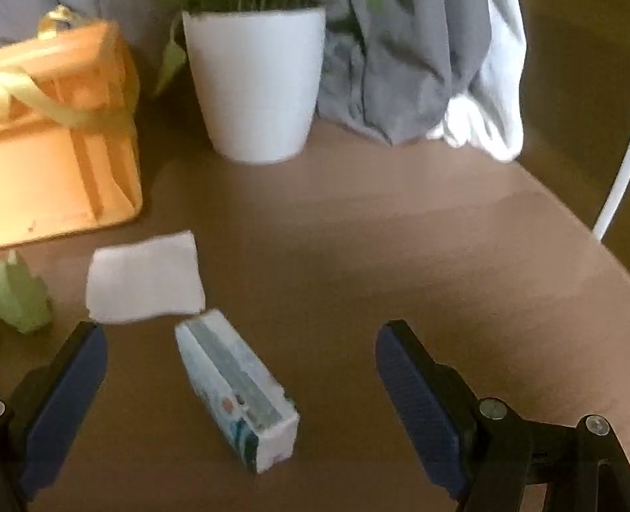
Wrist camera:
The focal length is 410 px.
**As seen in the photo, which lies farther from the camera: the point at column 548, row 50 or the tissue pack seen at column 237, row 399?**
the point at column 548, row 50

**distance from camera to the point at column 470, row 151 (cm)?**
approximately 45.0 centimetres

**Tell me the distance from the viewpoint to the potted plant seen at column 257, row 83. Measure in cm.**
approximately 33.1 centimetres

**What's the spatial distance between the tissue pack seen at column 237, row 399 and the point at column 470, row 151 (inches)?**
approximately 15.9 inches

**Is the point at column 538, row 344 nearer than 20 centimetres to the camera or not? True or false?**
false

